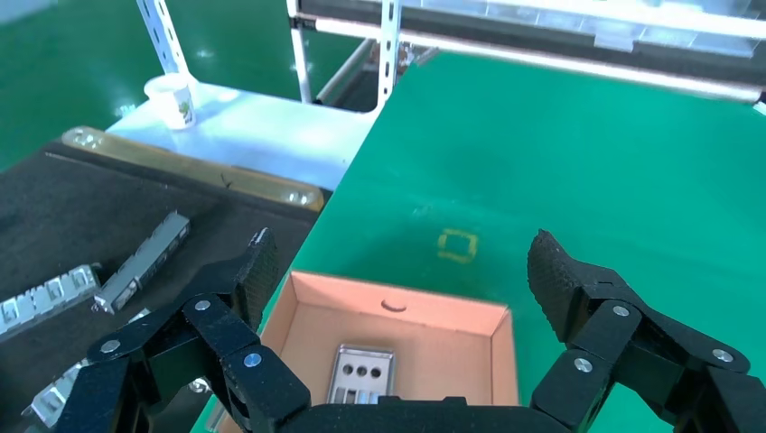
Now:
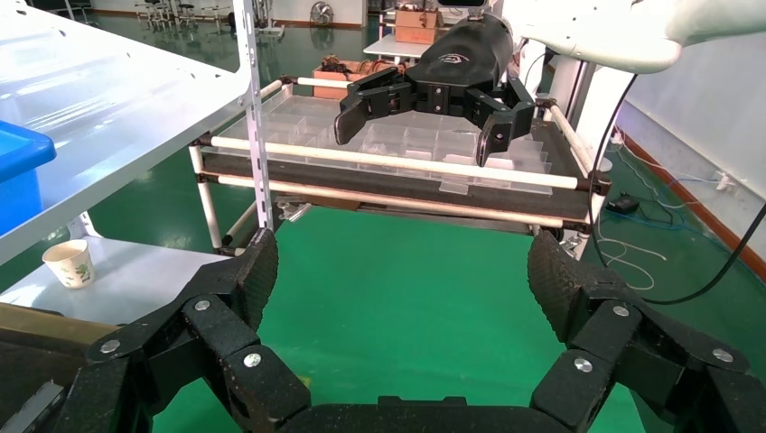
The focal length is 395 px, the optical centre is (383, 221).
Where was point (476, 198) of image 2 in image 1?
[643, 57]
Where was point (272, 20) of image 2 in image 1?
out of view
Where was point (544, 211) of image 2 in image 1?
[738, 77]
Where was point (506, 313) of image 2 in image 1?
[723, 188]
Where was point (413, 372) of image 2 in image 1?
[609, 243]
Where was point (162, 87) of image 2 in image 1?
out of view
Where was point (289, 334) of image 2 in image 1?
[442, 185]
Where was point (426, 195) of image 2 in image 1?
[575, 50]
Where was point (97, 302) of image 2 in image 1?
[201, 145]
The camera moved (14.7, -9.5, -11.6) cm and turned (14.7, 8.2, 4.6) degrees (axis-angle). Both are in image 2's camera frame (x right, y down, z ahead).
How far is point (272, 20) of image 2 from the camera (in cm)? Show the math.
In image 1: out of view, so can't triangulate
Depth by eye ≈ 534.7 cm
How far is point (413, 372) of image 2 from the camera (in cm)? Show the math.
In image 1: (609, 243)
Lens distortion: small
Without the rotation = (609, 243) rotated by (-14.7, -8.2, -4.6) degrees = (551, 327)
Disparity in x = 551 - 413 = 138 px
Pixels from centre = 551 - 383 = 168 px
Depth = (focal length · move right - pixels from centre · move ahead) / disparity = (395 · 14.7 - 168 · (-11.6)) / 138 = (5806.5 - (-1948.8)) / 138 = 7755.3 / 138 = 56.2 cm
